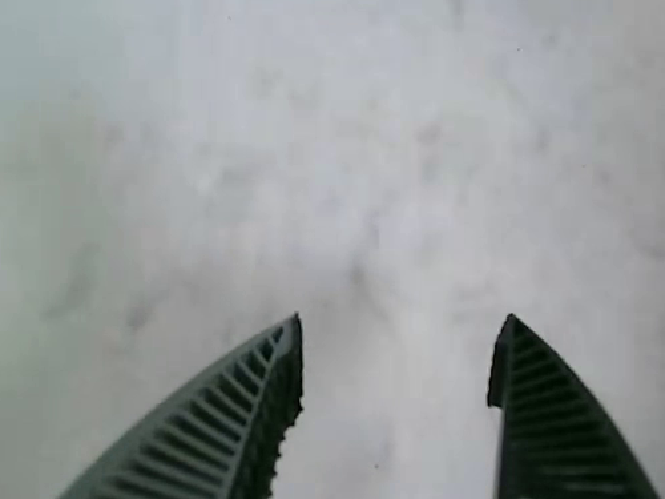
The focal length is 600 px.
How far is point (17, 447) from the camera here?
0.532ft

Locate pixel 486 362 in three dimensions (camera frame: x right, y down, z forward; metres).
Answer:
(0.038, 0.028, 0.151)

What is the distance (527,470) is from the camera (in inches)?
3.54

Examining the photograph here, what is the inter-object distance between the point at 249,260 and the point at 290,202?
19 millimetres

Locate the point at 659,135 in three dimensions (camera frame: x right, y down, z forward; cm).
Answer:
(8.2, -2.9, 15.2)

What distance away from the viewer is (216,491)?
0.09 meters

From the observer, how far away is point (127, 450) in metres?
0.09

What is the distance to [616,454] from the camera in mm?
92

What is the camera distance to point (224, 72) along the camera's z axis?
16.9cm

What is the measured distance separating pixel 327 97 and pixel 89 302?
0.282ft

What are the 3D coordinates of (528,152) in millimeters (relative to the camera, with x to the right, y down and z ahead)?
(50, -25, 156)

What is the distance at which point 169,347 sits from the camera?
161 mm

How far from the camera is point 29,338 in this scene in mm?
166

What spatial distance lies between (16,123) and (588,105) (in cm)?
16.0

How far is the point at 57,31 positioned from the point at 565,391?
16.8cm

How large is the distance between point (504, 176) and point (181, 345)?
9.5 cm

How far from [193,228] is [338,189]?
4.1 cm

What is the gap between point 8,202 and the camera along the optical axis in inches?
6.82
